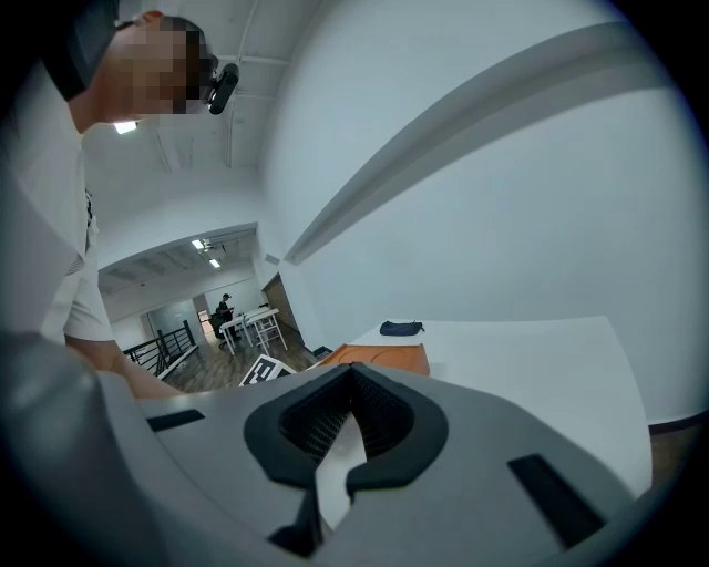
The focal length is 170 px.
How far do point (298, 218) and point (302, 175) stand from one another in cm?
38.5

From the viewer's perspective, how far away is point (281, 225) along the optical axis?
1.843m

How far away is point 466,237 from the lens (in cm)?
59.4

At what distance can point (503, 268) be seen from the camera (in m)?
0.509

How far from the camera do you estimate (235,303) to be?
5061 mm

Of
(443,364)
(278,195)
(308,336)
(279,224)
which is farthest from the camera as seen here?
(308,336)

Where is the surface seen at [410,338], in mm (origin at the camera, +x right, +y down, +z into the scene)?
(205, 203, 554)

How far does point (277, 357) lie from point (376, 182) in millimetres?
2981

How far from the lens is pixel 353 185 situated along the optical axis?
874 mm

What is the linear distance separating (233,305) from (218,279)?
1008 millimetres

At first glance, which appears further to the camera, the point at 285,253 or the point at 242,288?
the point at 242,288

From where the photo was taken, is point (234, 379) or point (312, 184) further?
point (234, 379)

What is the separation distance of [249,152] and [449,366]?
3.061m

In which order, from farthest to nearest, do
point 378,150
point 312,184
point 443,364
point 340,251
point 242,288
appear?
point 242,288, point 340,251, point 312,184, point 378,150, point 443,364

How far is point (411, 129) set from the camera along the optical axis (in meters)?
0.492

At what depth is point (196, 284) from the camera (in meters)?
4.445

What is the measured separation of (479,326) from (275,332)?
467.9 cm

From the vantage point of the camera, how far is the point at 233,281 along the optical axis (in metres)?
5.102

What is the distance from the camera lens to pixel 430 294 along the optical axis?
32.15 inches

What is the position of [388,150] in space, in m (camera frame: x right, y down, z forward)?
(0.157, -0.568, 0.612)

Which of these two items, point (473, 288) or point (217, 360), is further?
point (217, 360)

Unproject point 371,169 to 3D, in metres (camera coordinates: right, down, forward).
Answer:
(0.098, -0.556, 0.750)

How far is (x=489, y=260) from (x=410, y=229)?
15.44 inches
